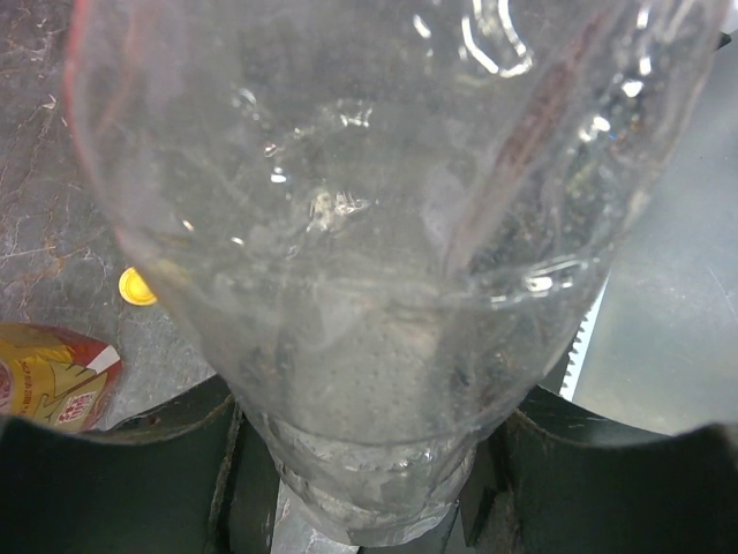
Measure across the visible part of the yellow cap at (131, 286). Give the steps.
Physical span ≈ 2.8 cm
Edges: (122, 274), (145, 304)
Span in pixels = √((145 − 122)² + (304 − 274)²) = 38 px
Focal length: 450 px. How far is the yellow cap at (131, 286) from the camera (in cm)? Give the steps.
Distance from the camera = focal length × physical span / span in pixels = 450 × 2.8 / 38 = 33.2 cm
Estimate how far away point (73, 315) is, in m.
0.330
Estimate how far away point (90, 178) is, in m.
0.332
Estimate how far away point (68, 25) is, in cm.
37.0
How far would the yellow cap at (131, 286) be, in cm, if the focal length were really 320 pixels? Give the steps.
Distance from the camera = focal length × physical span / span in pixels = 320 × 2.8 / 38 = 23.6 cm
